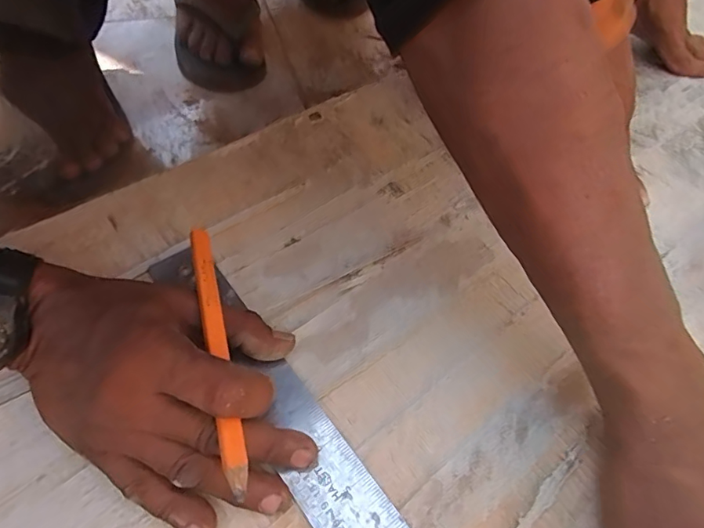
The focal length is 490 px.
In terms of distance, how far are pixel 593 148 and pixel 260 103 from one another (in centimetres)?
40.9

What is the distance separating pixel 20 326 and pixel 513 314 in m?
0.28

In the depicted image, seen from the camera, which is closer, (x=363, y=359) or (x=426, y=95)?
(x=426, y=95)

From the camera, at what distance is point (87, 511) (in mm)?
243

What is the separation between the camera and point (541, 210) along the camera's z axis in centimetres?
21.8

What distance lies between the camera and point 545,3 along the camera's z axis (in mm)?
193

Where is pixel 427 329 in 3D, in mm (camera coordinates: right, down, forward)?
(49, 42, 314)

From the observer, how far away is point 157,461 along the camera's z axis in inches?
9.07

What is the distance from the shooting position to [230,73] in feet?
1.83

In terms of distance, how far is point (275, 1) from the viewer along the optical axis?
66.9cm

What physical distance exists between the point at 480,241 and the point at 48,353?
27.6cm

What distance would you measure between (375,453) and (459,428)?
0.05m

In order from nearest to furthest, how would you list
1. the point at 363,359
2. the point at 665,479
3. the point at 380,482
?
the point at 665,479, the point at 380,482, the point at 363,359

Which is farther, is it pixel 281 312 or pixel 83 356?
pixel 281 312

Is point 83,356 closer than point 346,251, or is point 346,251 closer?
point 83,356

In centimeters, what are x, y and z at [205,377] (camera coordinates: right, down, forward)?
(-6.6, 5.1, 21.8)

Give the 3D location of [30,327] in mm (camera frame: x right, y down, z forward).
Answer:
(-162, 32, 246)

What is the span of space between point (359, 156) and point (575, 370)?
229mm

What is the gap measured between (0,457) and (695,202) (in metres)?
0.50

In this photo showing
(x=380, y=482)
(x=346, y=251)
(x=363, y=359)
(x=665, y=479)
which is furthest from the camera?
(x=346, y=251)

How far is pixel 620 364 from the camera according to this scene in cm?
21.6

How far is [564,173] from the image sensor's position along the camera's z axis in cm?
20.8

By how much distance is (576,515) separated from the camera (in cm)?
25.3
